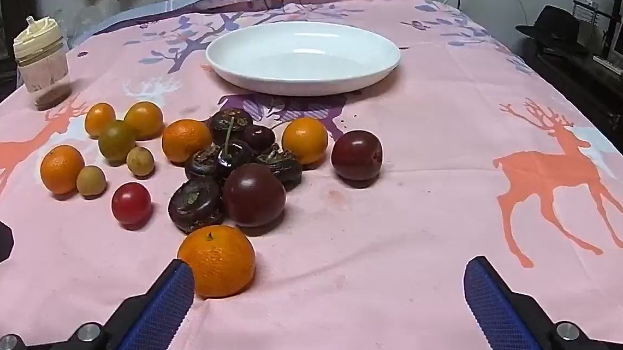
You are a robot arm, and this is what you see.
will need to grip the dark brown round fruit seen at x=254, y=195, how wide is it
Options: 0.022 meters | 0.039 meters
0.039 meters
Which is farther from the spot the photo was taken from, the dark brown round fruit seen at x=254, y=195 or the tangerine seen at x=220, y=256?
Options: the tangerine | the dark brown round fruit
the dark brown round fruit
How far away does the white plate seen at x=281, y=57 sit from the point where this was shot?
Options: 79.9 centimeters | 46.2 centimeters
46.2 centimeters
